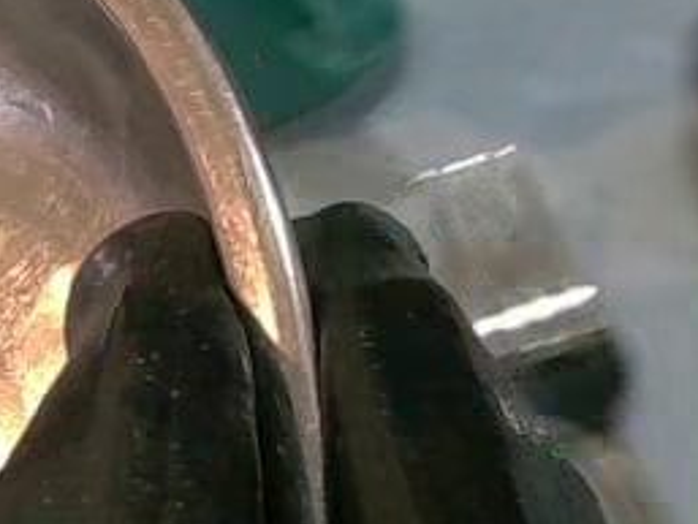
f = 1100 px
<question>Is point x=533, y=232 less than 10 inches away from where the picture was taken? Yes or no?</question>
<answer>Yes.</answer>
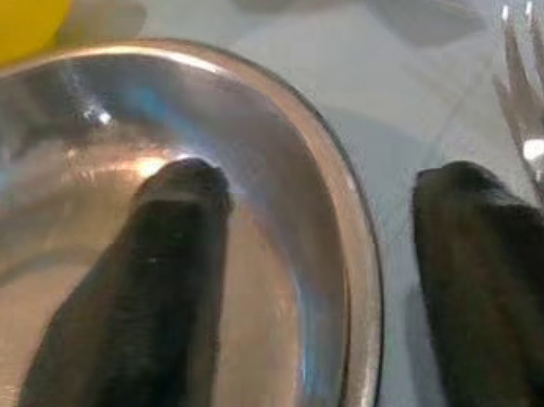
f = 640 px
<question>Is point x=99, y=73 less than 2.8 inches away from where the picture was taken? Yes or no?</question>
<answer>No.</answer>
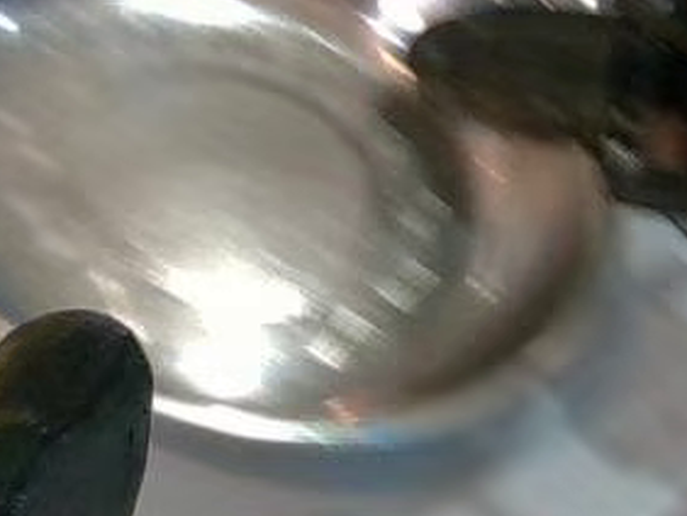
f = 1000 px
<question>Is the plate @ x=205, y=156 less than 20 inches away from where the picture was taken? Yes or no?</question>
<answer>Yes.</answer>
